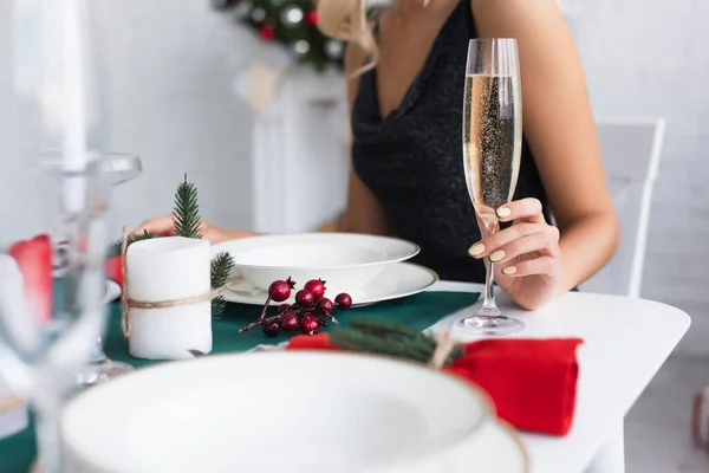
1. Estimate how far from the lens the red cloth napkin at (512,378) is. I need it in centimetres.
91.6 cm
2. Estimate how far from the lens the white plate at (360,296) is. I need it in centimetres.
124.3 cm
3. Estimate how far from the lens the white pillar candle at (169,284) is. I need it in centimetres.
106.0 cm
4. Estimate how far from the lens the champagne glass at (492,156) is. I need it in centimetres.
117.3 cm
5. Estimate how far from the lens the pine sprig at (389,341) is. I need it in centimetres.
93.8 cm
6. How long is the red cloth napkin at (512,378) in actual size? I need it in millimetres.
192 mm
